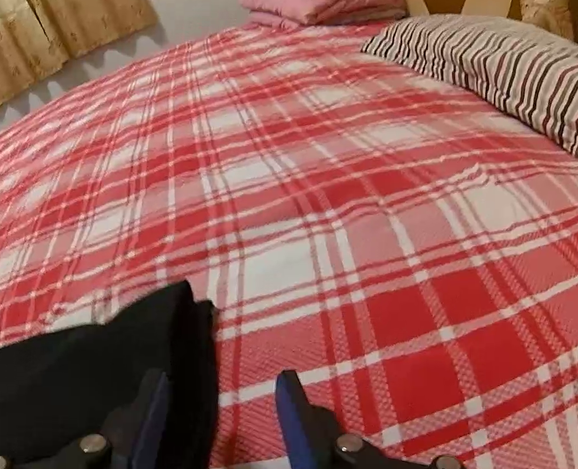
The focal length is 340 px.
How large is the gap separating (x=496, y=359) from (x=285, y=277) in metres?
0.135

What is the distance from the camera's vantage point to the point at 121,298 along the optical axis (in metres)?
0.231

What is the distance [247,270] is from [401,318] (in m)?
0.107

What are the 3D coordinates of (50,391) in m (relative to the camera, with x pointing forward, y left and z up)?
(0.154, 0.144, -0.093)

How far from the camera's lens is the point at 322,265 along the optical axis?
214 mm

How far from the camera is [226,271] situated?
0.760 ft

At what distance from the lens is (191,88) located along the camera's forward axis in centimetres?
65.7

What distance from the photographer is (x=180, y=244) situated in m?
0.271

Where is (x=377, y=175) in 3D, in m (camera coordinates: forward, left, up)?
(0.287, -0.077, 0.052)

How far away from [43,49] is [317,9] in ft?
6.147

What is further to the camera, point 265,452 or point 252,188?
point 252,188

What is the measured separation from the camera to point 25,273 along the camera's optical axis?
313 mm

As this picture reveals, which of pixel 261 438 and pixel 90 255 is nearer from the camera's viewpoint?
pixel 261 438

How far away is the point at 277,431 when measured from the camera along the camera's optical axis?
13.1cm

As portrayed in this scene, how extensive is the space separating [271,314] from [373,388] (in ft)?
0.249

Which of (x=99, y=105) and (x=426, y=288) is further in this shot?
(x=99, y=105)

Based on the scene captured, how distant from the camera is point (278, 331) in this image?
179mm

